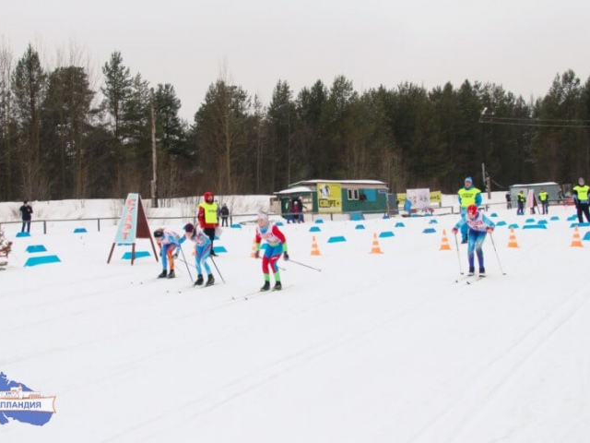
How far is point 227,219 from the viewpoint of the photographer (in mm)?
33294

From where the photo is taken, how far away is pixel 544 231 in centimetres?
2100

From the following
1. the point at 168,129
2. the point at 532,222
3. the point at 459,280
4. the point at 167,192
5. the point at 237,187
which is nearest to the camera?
the point at 459,280

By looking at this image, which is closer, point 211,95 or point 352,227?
point 352,227

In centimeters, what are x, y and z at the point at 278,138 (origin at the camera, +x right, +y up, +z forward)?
(-207, 1059, 6785)

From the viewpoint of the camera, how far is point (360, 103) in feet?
215

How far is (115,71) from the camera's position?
162 ft

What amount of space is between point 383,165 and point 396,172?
2.41 metres

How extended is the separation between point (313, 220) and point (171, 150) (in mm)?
29063

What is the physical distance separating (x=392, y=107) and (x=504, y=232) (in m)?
58.8

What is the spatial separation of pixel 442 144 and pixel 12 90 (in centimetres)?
5251

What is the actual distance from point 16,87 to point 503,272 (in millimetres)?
42905

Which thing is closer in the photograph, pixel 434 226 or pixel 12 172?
pixel 434 226

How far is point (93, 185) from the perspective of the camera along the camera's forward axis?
1928 inches

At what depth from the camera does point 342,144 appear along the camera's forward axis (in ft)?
213

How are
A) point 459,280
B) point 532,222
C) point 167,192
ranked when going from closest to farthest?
point 459,280 → point 532,222 → point 167,192

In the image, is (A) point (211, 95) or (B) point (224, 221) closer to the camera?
(B) point (224, 221)

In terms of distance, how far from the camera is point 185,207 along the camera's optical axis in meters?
39.0

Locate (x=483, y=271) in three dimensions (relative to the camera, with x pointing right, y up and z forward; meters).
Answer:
(3.96, -1.06, 11.17)

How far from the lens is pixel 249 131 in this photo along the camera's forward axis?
211 ft

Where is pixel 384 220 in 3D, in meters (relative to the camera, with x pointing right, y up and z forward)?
(5.95, 0.09, 35.08)

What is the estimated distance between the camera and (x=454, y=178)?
256 ft

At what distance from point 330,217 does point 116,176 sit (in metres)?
21.6
